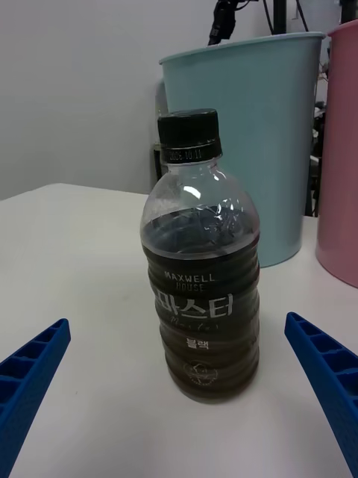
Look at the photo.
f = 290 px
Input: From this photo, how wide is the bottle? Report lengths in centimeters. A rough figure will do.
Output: around 6 cm
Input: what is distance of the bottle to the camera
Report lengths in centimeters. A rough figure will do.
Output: around 15 cm
